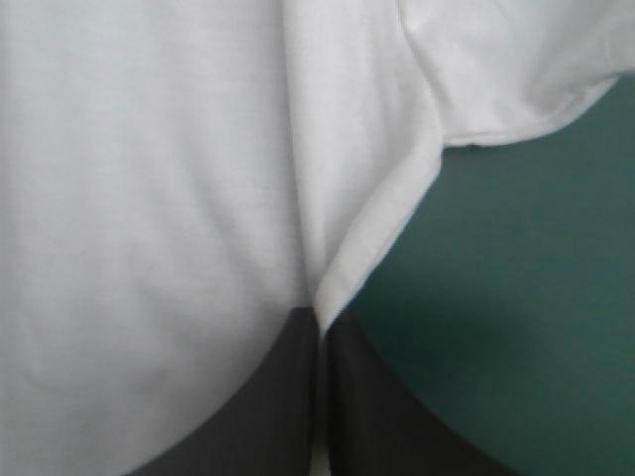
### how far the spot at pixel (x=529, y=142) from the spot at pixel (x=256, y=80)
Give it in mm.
74 mm

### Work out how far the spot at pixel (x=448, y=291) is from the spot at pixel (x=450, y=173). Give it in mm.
32 mm

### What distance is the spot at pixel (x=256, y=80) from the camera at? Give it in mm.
130 mm

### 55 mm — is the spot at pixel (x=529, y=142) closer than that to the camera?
No

